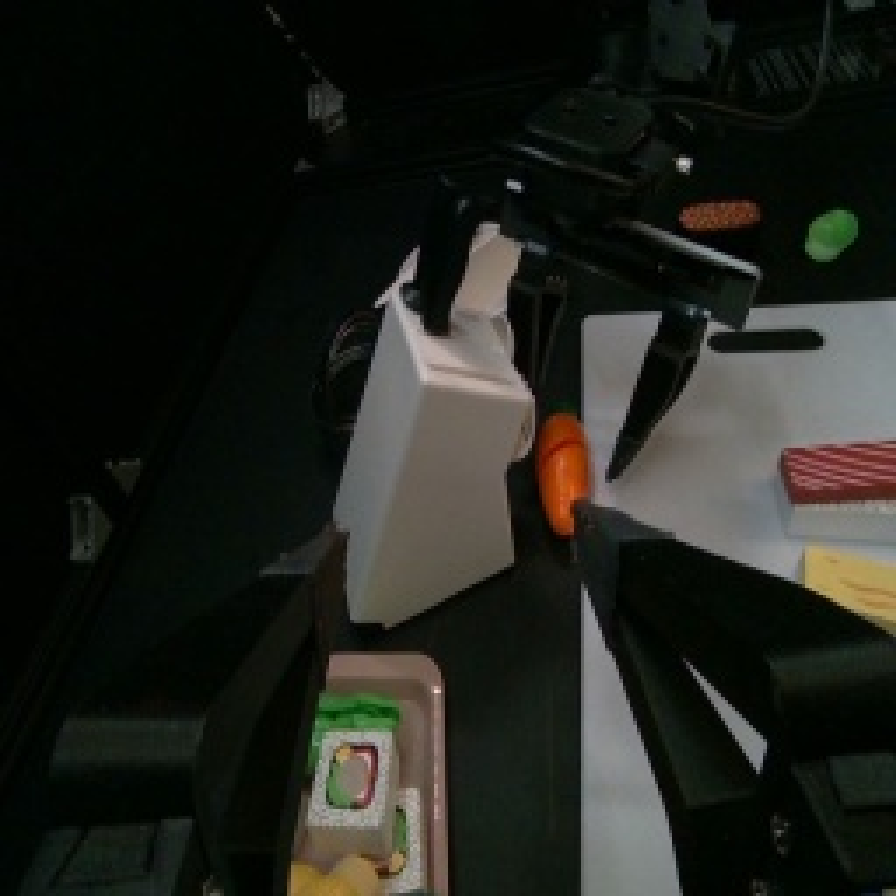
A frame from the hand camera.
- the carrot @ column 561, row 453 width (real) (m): 0.034
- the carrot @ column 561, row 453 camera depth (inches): 14.3
